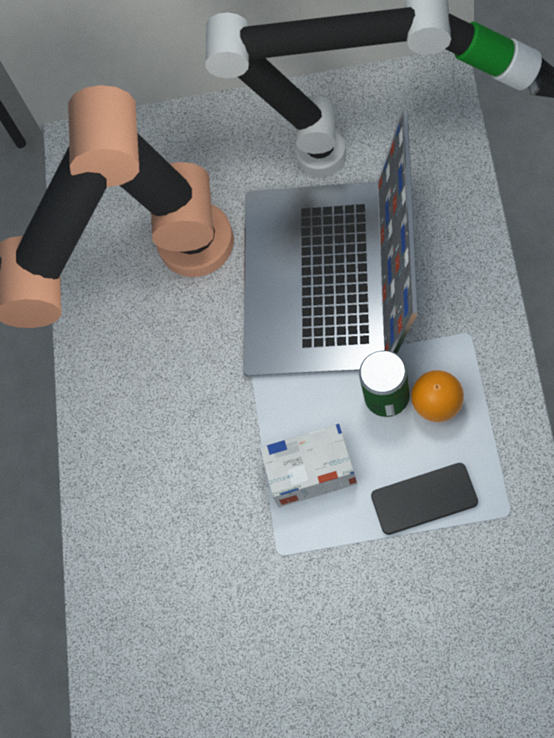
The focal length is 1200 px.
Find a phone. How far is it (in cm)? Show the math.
Pixel: (424, 499)
Endpoints: (376, 514), (471, 483)
Span in the image = sqrt((471 - 376)**2 + (514 - 483)**2) = 100 px
Actual span ~ 15.4 cm
Depth = focal length * actual span / span in the image = 1200 * 15.4 / 100 = 184.8 cm
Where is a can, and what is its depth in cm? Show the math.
Pixel: (384, 383)
Endpoints: (361, 387), (408, 379)
Span in the image = sqrt((408 - 361)**2 + (387 - 379)**2) = 48 px
Actual span ~ 7.2 cm
Depth = focal length * actual span / span in the image = 1200 * 7.2 / 48 = 180.0 cm
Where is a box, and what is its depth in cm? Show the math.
Pixel: (308, 465)
Endpoints: (267, 477), (348, 453)
Span in the image = sqrt((348 - 267)**2 + (477 - 453)**2) = 84 px
Actual span ~ 12.9 cm
Depth = focal length * actual span / span in the image = 1200 * 12.9 / 84 = 184.3 cm
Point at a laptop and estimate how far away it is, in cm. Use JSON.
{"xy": [330, 271], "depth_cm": 203.2}
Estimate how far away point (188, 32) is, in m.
2.061
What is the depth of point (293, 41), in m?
1.822
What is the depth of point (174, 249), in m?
2.004
